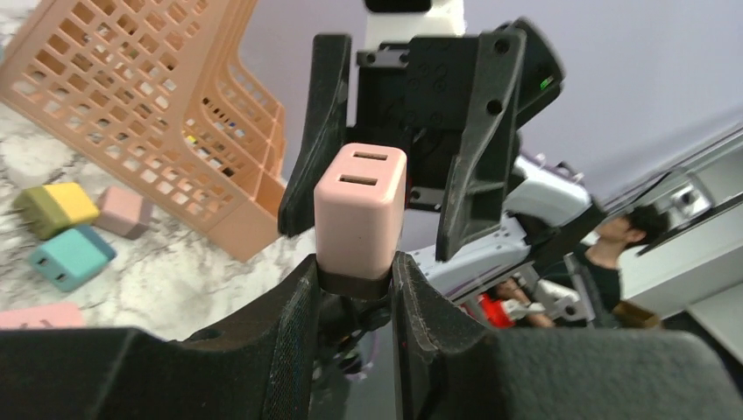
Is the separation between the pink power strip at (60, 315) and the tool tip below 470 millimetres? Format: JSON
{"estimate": true}

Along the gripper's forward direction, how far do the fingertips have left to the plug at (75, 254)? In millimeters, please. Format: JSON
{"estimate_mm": 97}

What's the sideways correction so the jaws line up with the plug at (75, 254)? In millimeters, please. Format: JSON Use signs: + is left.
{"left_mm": 243}

